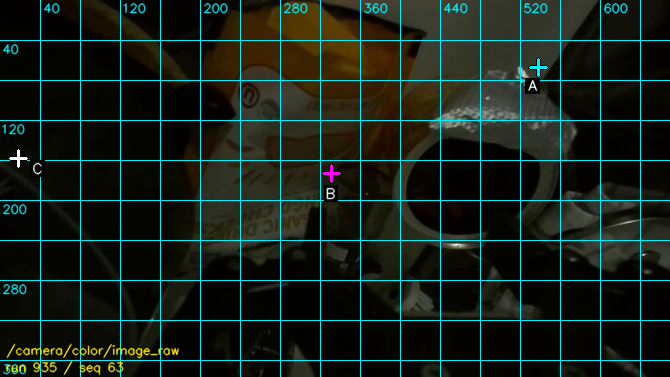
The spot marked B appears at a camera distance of 0.25 meters.
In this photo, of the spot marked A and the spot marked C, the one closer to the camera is the spot marked C.
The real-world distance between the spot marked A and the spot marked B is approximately 0.14 meters.
